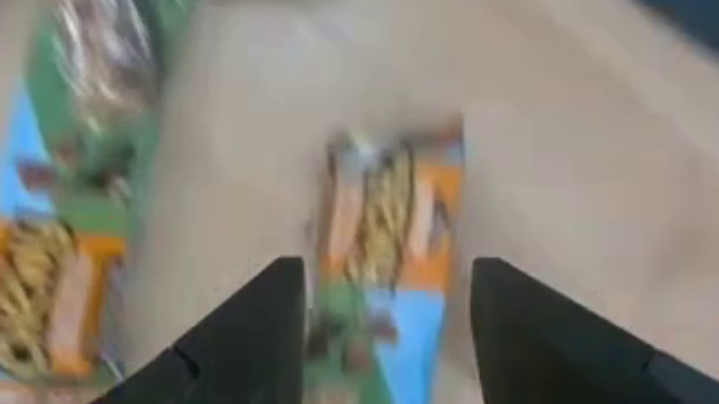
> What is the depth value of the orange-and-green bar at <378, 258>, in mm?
170 millimeters.
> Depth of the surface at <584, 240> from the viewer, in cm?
18.9 centimeters.
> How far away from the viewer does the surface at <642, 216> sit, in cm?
19.2 centimeters.
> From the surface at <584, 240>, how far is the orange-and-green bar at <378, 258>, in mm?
57 millimeters.
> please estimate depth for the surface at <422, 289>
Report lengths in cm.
16.8 centimeters.
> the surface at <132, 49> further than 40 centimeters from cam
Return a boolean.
False
